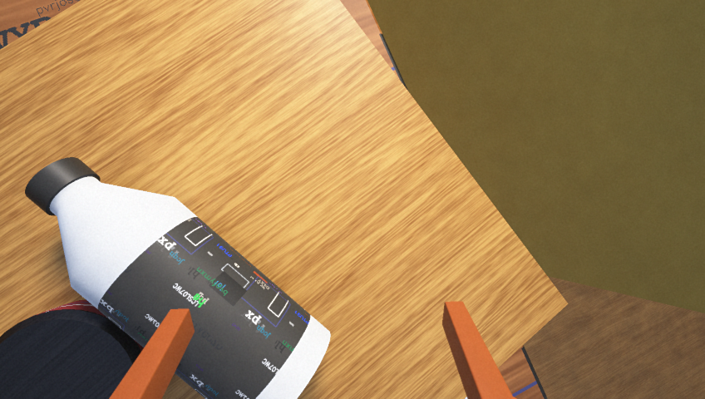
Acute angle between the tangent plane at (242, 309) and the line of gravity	55°
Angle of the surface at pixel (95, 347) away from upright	90°
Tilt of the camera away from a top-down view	8°
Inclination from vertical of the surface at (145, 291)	89°
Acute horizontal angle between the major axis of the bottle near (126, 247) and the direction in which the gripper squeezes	43°
